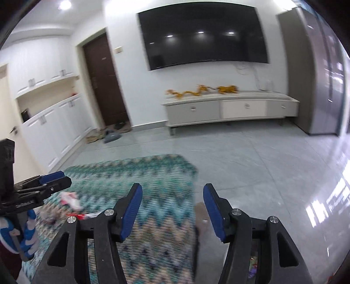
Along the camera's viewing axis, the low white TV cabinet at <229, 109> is 1.37m out.
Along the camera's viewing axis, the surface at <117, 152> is 1.58m out.
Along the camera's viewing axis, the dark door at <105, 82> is 2.16m out.
